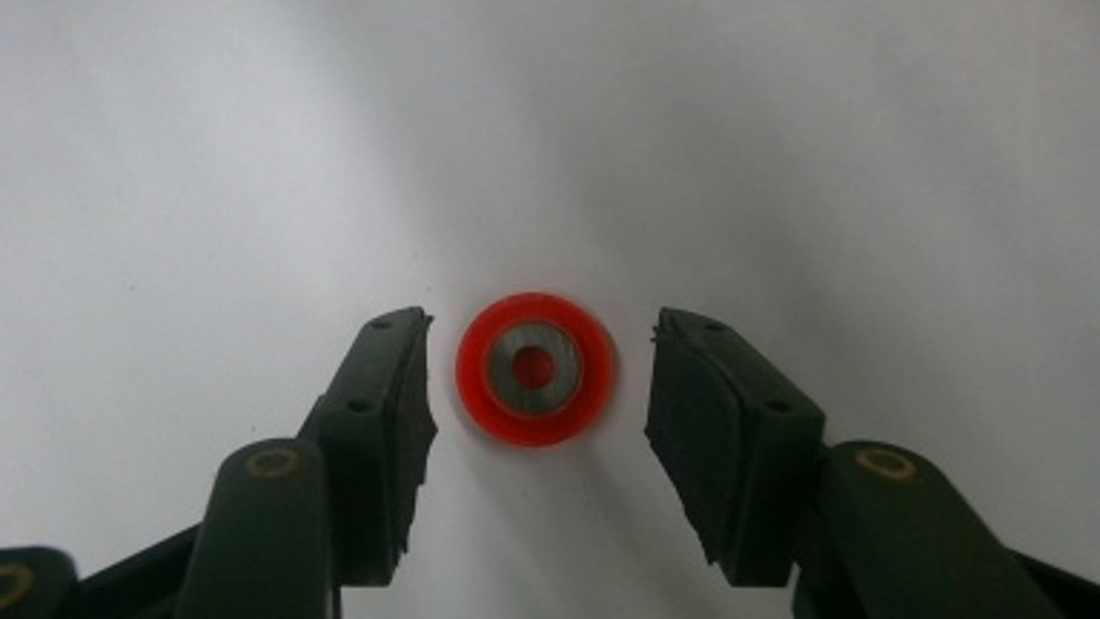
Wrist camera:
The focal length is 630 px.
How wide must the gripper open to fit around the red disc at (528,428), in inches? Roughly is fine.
Just about 1 in.
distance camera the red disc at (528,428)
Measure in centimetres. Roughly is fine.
It's roughly 12 cm from the lens.
